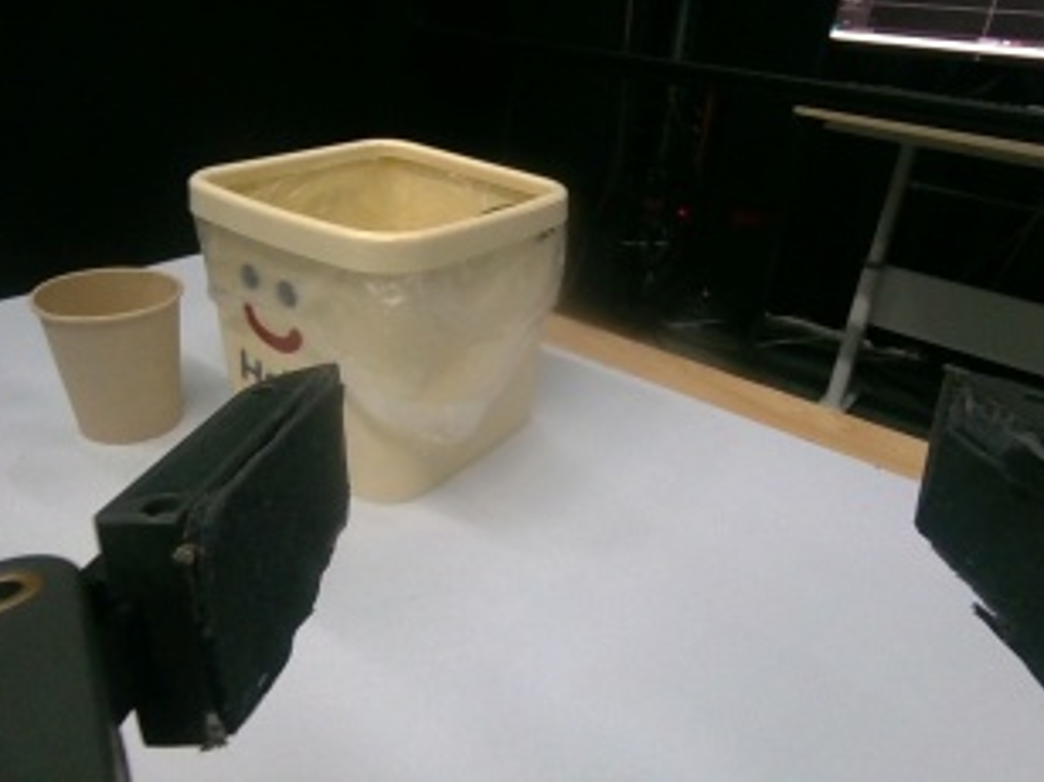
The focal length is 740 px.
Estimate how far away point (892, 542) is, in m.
0.403
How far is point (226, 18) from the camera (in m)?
0.895
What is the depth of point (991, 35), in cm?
143.9
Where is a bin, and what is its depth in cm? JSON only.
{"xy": [382, 243], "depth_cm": 31.6}
